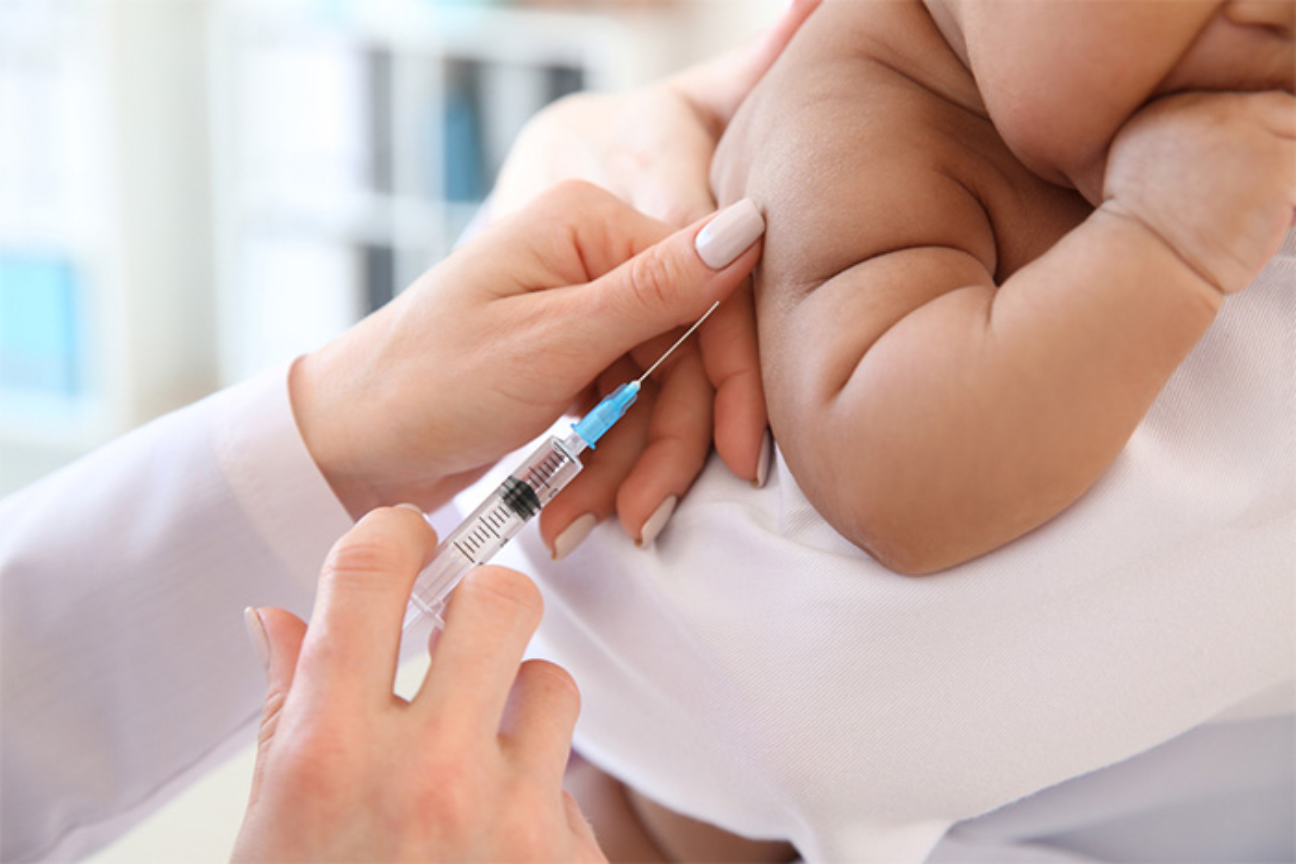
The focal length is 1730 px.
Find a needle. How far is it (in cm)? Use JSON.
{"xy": [678, 343], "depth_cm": 35.0}
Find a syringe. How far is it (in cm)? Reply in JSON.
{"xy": [521, 498], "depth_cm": 34.1}
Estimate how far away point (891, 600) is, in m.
0.312
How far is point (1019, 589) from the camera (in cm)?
30.6
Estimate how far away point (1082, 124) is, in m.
0.291
